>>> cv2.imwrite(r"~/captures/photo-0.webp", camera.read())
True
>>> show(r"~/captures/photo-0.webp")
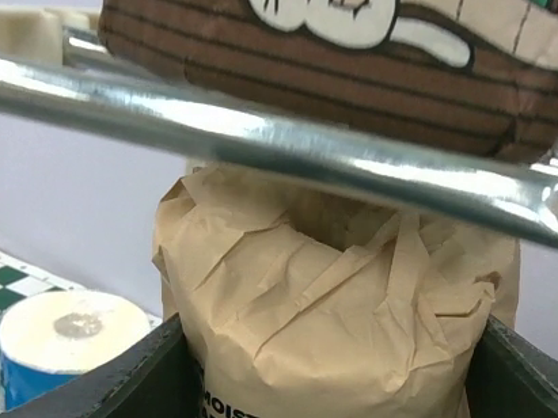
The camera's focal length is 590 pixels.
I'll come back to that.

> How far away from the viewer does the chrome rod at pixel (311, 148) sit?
Looks like 9.2 centimeters.
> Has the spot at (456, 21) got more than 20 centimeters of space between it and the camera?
no
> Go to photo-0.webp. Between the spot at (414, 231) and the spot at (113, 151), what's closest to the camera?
Pretty sure it's the spot at (414, 231).
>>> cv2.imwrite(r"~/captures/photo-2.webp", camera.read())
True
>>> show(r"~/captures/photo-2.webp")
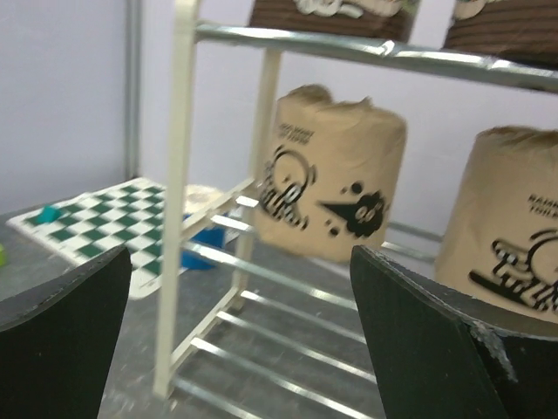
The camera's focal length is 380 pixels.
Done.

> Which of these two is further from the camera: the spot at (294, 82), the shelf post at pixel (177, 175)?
My answer is the spot at (294, 82).
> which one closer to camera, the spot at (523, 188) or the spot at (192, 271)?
The spot at (523, 188) is nearer the lens.
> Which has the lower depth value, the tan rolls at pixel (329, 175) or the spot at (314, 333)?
The tan rolls at pixel (329, 175).
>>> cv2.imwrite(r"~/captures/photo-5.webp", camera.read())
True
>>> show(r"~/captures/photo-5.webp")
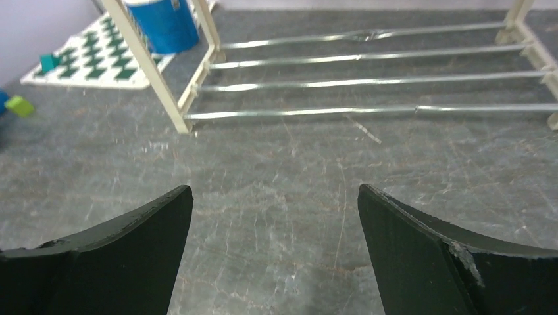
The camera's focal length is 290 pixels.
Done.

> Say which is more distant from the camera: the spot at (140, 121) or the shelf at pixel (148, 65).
The spot at (140, 121) is farther.
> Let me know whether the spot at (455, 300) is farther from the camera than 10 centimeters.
no
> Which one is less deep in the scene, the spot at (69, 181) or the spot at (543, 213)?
The spot at (543, 213), by the look of it.
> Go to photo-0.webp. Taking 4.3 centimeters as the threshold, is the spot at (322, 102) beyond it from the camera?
yes
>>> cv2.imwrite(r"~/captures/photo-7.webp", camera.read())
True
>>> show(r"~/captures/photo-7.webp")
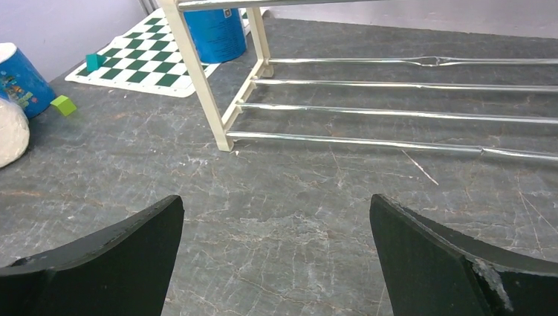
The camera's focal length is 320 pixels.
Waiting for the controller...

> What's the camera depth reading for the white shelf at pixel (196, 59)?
32.9 centimeters from the camera.
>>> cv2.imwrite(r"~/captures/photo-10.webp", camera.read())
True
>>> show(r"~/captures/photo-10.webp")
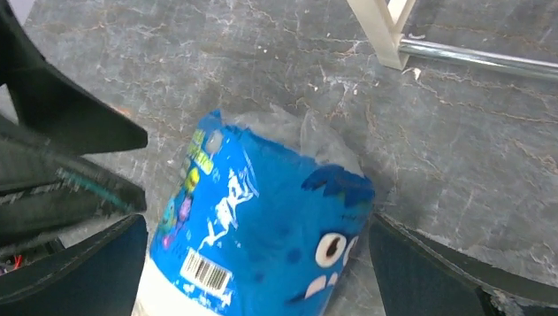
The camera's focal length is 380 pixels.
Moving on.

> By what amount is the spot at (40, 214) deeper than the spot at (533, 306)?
Close to 10.3 centimeters.
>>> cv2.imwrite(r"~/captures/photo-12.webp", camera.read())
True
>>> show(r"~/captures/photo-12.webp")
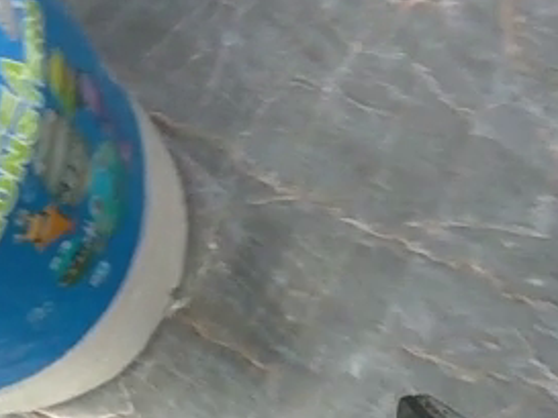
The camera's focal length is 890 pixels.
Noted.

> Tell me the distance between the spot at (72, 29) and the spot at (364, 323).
Somewhere around 11.1 centimeters.
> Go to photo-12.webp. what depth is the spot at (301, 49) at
About 27.1 centimeters from the camera.
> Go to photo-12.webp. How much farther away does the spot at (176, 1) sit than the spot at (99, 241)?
I'd say 9.3 centimeters.
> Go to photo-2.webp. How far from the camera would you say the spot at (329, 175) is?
It's 27.3 centimeters away.
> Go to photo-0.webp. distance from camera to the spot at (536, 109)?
Estimated at 9.9 centimeters.
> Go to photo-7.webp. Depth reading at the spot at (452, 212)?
It's roughly 31.1 centimeters from the lens.
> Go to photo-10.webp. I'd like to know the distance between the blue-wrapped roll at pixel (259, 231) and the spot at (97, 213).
Estimated: 7.7 centimeters.
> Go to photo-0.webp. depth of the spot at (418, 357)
Roughly 11.0 centimeters from the viewpoint.
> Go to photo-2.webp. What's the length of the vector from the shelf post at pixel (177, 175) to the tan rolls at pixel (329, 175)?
My estimate is 11.3 centimeters.
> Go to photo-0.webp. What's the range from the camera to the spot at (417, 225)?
I'd estimate 11.9 centimeters.
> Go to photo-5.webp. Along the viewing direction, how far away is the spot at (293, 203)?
Looks like 29.9 centimeters.
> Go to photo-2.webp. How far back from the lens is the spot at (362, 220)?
29.2 centimeters.
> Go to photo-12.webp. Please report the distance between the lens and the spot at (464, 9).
That's 26.4 centimeters.
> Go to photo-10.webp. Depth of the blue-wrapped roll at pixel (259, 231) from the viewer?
Looks like 17.9 centimeters.
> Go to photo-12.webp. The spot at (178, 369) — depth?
The depth is 24.9 centimeters.
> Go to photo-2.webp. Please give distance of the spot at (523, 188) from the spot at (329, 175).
Roughly 11.8 centimeters in a straight line.
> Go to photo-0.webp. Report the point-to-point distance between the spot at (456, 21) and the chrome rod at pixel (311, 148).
Looks like 3.2 centimeters.
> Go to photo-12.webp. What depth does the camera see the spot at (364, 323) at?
Approximately 24.3 centimeters.
